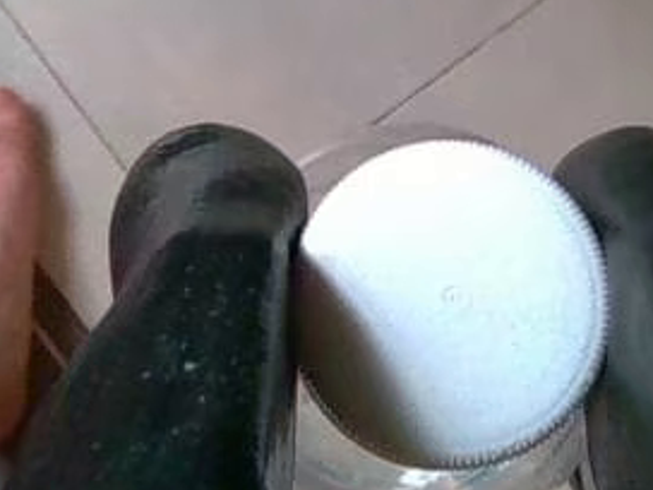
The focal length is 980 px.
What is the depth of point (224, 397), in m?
0.060
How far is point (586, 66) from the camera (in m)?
0.630
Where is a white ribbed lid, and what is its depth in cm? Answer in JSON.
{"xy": [450, 301], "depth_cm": 7.9}
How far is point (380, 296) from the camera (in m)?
0.079
